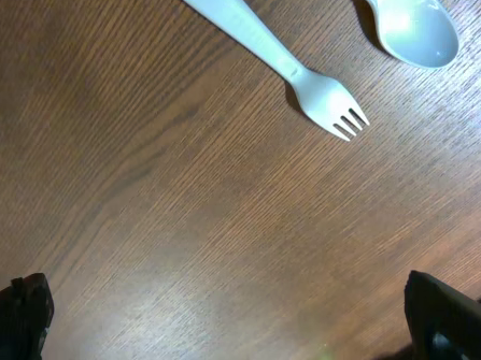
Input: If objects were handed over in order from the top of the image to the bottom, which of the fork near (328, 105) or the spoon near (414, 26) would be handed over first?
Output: The spoon
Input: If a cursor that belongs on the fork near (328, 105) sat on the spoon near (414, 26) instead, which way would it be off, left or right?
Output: Right
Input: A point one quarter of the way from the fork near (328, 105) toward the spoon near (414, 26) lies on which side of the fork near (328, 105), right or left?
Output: Right
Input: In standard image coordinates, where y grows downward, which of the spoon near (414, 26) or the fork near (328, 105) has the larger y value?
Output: The fork
